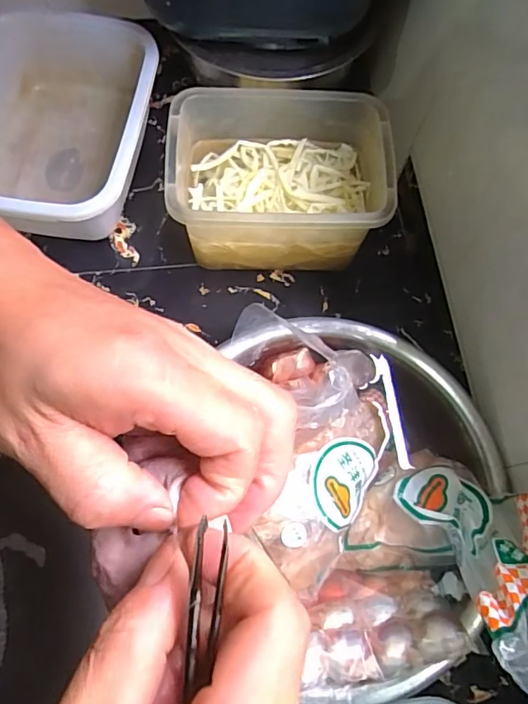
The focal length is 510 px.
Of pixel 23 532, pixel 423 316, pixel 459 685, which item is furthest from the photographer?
pixel 423 316

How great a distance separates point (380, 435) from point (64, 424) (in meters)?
0.41

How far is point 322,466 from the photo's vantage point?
0.48 m

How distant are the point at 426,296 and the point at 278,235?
0.21m

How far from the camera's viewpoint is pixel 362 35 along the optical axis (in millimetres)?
555

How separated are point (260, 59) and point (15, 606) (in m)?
0.60

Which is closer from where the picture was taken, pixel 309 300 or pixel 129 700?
pixel 129 700

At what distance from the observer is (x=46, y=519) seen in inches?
11.39

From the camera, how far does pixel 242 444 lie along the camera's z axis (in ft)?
0.52

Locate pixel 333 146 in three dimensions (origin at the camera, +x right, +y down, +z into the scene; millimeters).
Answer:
(87, -257, 635)

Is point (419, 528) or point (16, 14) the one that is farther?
point (16, 14)

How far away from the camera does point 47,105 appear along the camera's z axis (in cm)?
74.4

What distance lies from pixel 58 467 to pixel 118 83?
732mm

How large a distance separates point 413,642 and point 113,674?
38.5 cm

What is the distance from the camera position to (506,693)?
53.5 cm

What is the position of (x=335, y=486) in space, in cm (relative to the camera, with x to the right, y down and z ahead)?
(6.7, 12.7, 47.8)

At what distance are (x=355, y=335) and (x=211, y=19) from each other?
1.240 ft

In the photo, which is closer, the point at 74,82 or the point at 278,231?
the point at 278,231

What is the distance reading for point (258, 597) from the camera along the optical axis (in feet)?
0.46

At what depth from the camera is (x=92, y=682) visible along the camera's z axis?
5.26 inches

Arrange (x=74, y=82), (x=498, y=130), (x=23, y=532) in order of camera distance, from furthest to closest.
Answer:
1. (x=74, y=82)
2. (x=498, y=130)
3. (x=23, y=532)

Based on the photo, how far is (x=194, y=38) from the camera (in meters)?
0.58

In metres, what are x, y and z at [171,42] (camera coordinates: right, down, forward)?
(-0.136, -0.454, 0.744)
